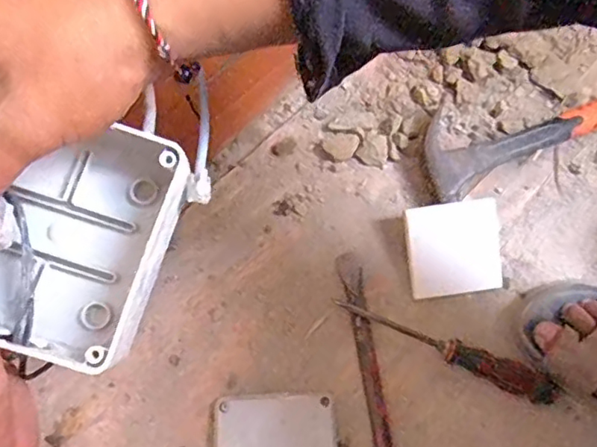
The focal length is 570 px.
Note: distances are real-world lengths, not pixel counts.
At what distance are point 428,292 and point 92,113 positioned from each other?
39.4 centimetres

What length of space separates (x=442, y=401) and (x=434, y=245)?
144mm

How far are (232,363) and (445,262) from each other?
22.1cm

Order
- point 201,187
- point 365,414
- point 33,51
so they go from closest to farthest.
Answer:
1. point 33,51
2. point 201,187
3. point 365,414

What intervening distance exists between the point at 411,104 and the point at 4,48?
44.6 cm

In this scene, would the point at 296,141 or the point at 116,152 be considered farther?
the point at 296,141

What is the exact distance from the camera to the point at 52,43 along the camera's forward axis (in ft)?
0.659

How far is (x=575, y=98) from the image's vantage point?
583 mm

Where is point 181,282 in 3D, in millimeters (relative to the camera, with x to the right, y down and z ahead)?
(-110, 56, 547)

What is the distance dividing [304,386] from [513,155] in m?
0.299

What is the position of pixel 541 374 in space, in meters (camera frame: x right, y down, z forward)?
(0.216, 0.135, 0.496)

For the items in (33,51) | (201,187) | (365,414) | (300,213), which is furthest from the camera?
(300,213)

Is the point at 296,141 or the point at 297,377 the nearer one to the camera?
the point at 297,377

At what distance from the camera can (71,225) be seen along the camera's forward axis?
286mm

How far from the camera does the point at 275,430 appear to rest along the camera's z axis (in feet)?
1.633

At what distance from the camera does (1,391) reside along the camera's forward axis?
0.735ft

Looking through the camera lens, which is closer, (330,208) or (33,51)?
(33,51)

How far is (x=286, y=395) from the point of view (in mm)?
510

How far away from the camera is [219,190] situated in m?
0.576

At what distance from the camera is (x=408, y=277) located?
1.791ft

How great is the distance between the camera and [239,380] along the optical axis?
52.2 centimetres

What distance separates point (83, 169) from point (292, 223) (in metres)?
0.289

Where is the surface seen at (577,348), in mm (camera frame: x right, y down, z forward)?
(245, 110, 489)
